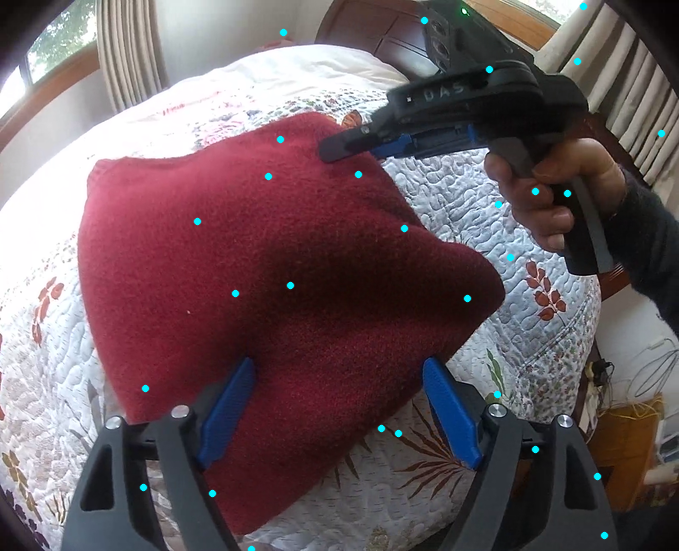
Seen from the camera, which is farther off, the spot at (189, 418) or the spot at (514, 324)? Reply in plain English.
It's the spot at (514, 324).
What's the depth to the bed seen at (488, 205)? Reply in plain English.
Depth: 343 millimetres.
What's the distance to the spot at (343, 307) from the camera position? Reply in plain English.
137 millimetres from the camera.
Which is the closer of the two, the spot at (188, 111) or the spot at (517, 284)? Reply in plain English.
That would be the spot at (517, 284).
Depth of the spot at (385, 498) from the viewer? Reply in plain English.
140 millimetres from the camera.
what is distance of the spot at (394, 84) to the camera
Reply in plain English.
Looks like 672 millimetres.
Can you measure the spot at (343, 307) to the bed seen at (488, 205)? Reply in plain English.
Just about 339 millimetres.
